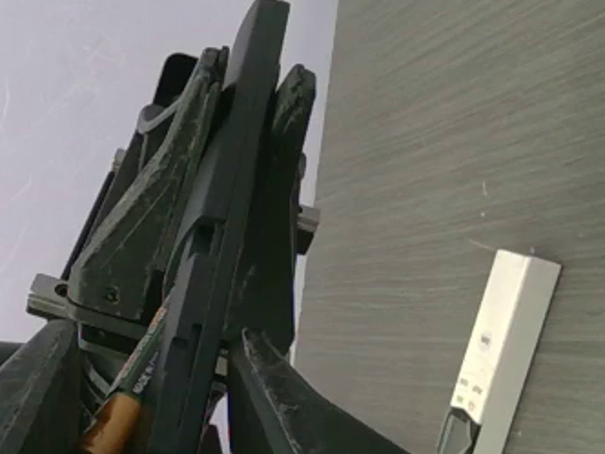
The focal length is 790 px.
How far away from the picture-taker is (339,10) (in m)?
0.809

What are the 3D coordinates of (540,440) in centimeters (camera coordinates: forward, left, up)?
(46.0, -12.9, -11.9)

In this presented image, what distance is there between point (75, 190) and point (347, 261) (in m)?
0.272

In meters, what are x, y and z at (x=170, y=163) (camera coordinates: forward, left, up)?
(0.186, 0.032, 0.015)

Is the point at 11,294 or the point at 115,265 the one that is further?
the point at 11,294

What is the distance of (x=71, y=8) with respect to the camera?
30.24 inches

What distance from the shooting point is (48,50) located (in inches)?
29.60

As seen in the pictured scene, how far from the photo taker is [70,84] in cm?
75.8

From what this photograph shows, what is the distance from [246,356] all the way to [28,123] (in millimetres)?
668

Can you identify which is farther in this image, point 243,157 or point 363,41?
point 363,41

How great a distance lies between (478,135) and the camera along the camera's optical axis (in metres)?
0.571

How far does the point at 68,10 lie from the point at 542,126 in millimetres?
479

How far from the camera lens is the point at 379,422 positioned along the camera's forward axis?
0.599m

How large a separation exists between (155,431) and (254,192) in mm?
75

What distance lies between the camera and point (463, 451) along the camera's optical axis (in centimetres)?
47.4

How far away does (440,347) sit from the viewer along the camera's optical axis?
0.554 m

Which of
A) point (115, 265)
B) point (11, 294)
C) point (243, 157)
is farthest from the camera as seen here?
point (11, 294)

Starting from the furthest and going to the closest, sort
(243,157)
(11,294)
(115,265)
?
(11,294), (115,265), (243,157)

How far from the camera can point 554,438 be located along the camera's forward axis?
1.482 ft

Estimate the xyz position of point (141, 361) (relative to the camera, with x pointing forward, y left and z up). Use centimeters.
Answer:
(14.4, 3.1, -2.5)

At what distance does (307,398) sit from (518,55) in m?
0.482

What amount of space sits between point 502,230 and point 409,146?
139mm
